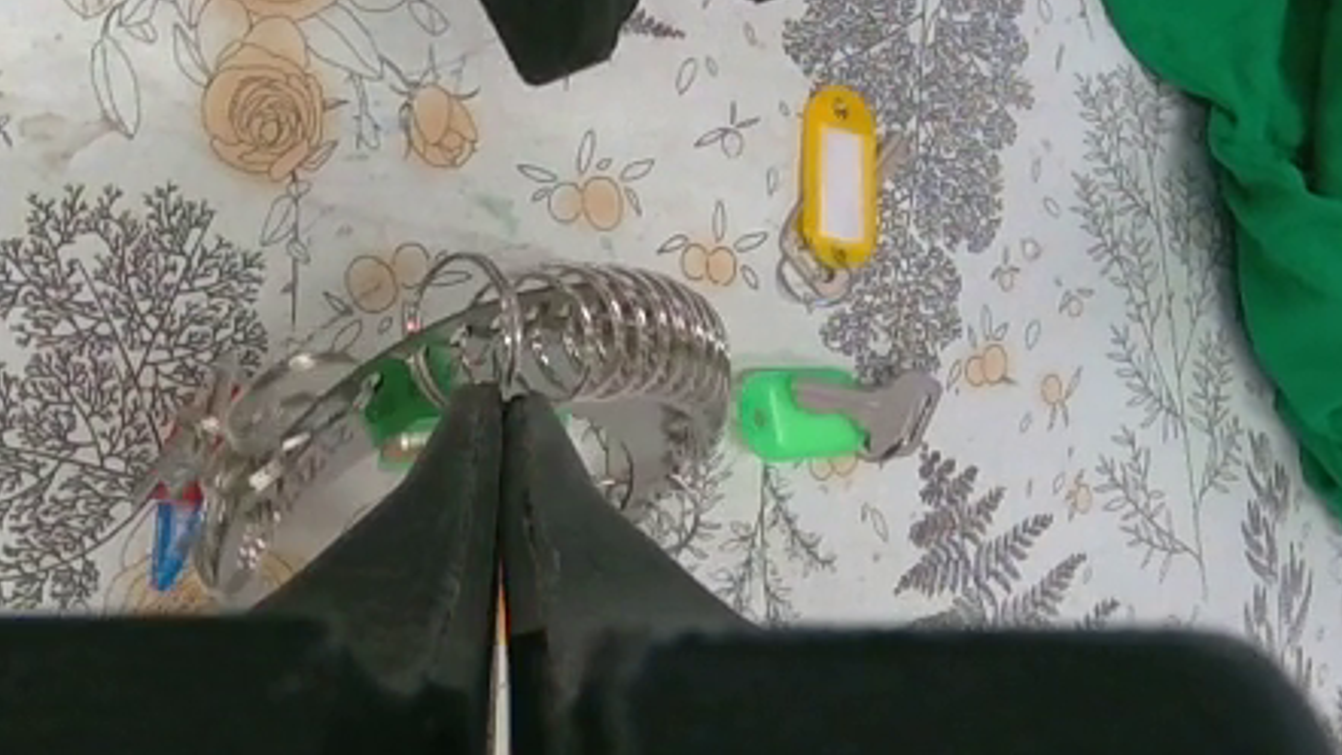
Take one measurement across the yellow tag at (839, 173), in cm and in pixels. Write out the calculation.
Actual size ≈ 4.7 cm
Edges: (839, 89), (839, 266)
Size in pixels = 266 - 89 = 177 px
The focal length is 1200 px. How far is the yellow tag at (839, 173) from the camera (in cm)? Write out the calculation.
Depth = focal length * actual size / size in pixels = 1200 * 4.7 / 177 = 31.9 cm
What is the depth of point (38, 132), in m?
0.23
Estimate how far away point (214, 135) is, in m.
0.24
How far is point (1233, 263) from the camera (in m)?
0.38
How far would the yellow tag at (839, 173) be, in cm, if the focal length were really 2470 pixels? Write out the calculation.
Depth = focal length * actual size / size in pixels = 2470 * 4.7 / 177 = 65.6 cm
